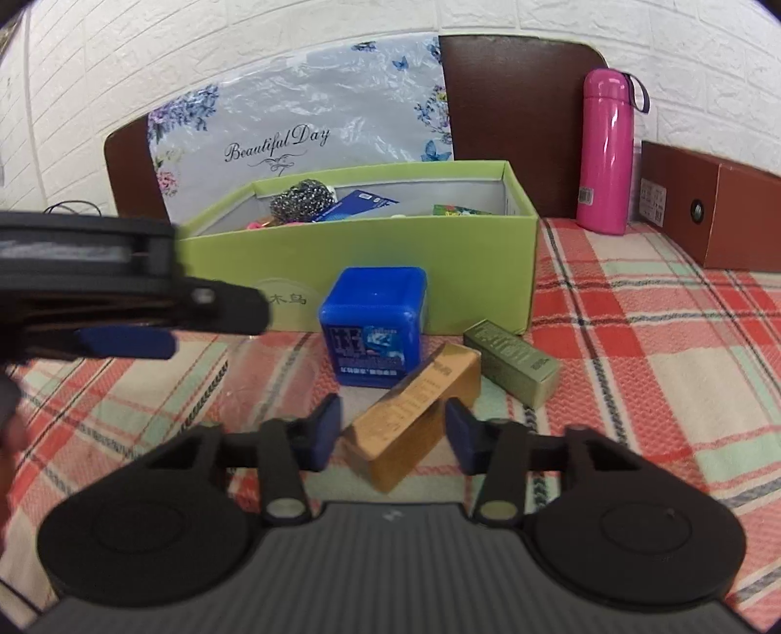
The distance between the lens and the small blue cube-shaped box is 19cm.
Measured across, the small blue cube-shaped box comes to 5cm.
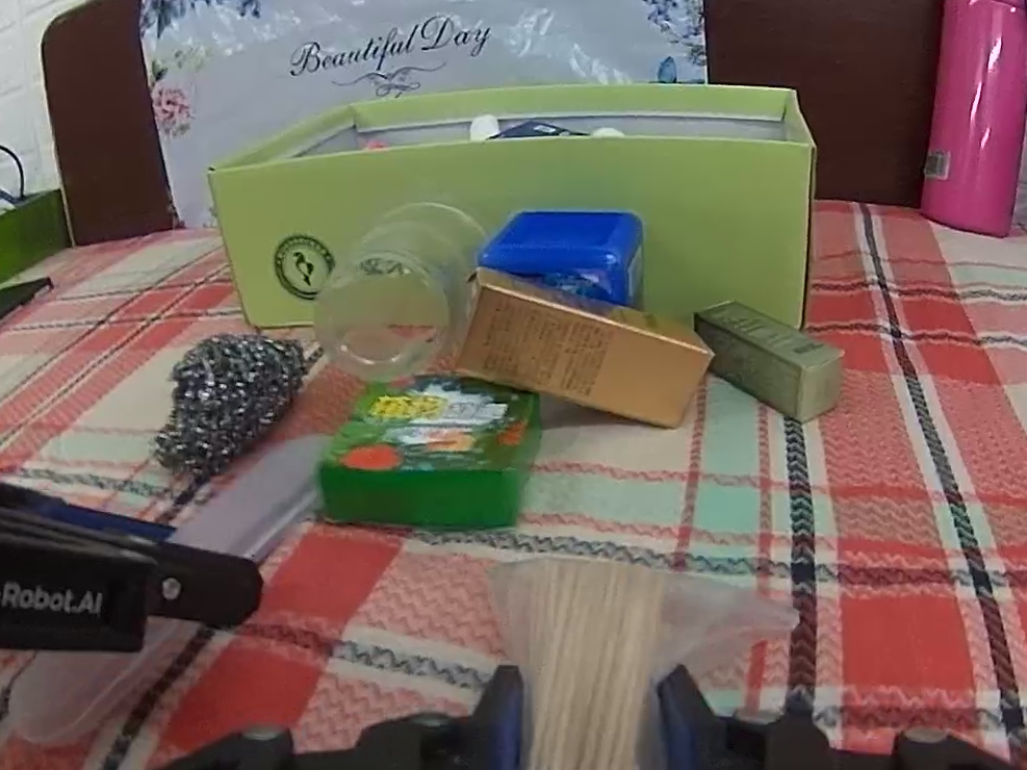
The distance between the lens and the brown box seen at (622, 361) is 26cm.
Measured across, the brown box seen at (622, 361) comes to 3cm.
